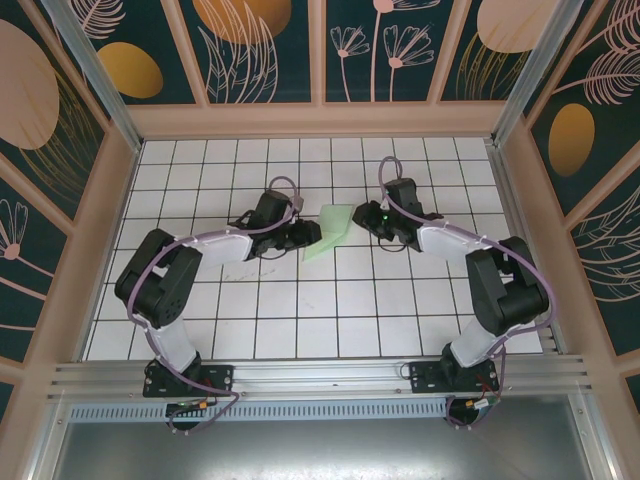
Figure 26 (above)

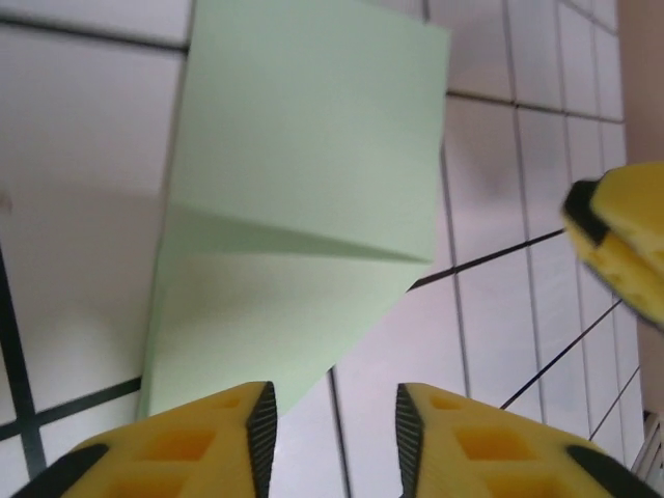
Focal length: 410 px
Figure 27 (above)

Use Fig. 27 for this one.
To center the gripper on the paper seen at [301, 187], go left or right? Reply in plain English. Looks like left.
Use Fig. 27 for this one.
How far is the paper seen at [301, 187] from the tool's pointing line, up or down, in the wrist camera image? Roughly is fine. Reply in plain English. 2 cm up in the tool frame.
